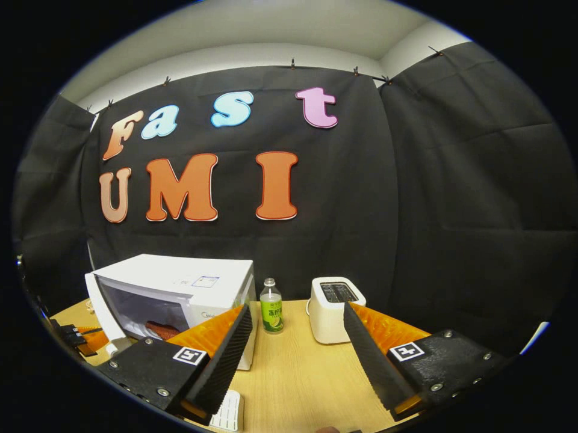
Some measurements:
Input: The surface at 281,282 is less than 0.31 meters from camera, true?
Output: no
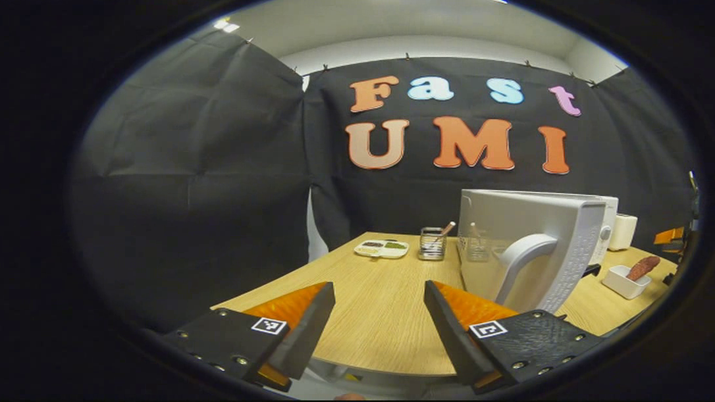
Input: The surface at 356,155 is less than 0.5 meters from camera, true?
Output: no
